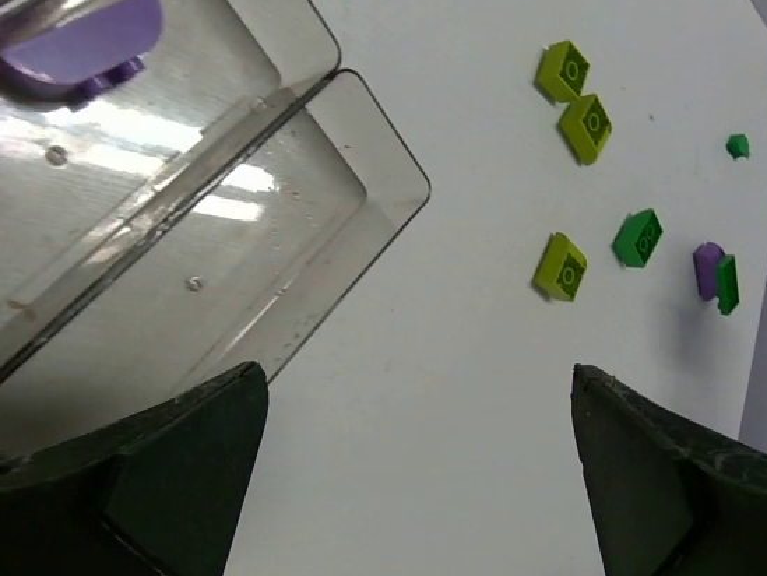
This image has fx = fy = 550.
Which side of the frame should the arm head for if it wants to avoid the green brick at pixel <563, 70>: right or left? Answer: left
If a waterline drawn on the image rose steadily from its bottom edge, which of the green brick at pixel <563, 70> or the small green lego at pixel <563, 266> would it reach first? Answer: the small green lego
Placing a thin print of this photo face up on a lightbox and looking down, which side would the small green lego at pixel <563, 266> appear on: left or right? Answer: right
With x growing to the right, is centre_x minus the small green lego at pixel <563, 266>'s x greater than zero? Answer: no
